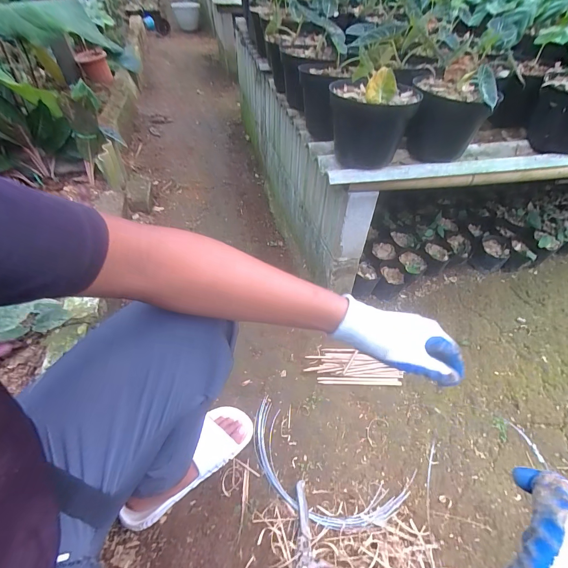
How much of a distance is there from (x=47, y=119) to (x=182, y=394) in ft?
3.850

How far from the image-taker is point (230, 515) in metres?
0.616

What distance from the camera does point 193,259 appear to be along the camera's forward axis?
13.34 inches

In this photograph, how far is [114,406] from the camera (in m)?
0.382

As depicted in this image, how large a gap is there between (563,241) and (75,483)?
135.0 centimetres

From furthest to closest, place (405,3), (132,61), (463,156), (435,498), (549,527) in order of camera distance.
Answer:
(132,61) > (405,3) > (463,156) > (435,498) > (549,527)

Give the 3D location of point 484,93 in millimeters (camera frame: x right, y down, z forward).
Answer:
(362, -339, 556)

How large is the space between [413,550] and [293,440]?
302 millimetres

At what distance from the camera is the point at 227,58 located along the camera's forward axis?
228.7cm

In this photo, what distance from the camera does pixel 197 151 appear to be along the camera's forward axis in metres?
1.625

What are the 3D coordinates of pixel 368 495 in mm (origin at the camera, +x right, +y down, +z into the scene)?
(178, 446, 629)

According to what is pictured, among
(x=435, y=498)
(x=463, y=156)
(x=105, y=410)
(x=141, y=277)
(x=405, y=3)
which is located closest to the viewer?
(x=141, y=277)

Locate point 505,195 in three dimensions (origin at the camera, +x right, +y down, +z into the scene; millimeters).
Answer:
(808, -318, 1108)

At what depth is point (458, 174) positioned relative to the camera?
0.657 m

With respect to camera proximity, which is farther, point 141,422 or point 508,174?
point 508,174

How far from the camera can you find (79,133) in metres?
1.120

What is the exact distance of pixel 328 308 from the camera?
339 millimetres

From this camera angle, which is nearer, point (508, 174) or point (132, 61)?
point (508, 174)

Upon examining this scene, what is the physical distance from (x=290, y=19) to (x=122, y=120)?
1.102 m

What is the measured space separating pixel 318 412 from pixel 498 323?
61.7cm

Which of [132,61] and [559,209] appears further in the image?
[132,61]

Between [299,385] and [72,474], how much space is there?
0.519m

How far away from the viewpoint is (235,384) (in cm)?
79.1
